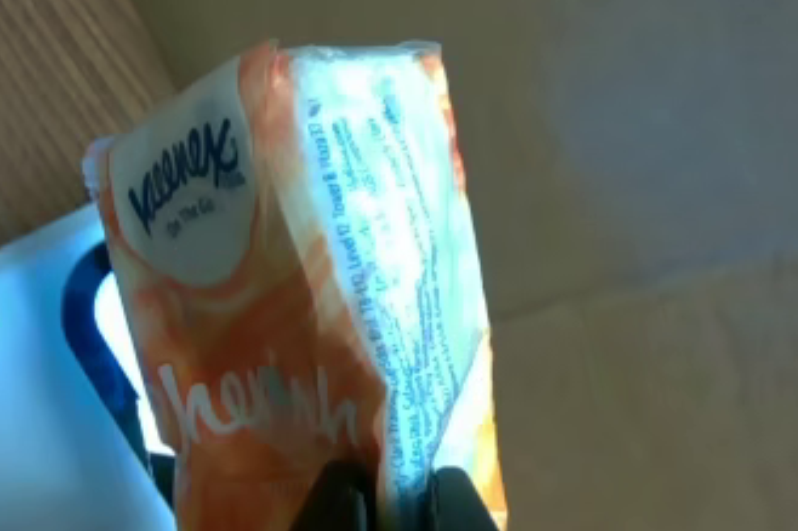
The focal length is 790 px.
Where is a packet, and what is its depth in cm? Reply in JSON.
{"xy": [282, 197], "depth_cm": 8.9}
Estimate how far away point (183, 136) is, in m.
0.10
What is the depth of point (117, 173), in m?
0.11
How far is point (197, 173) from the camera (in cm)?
9.8
